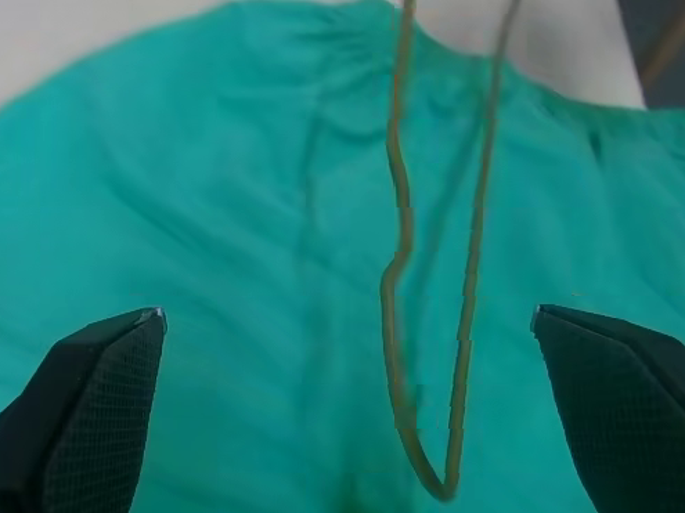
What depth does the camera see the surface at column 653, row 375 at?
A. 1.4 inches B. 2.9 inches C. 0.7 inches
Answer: B. 2.9 inches
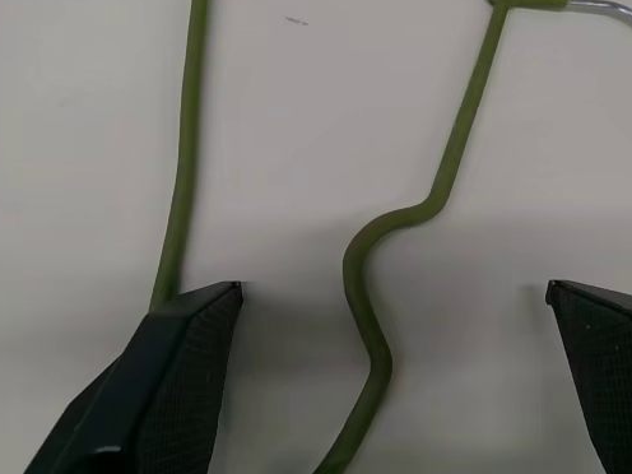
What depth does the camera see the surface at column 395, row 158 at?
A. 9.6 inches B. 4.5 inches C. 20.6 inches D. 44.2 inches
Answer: B. 4.5 inches
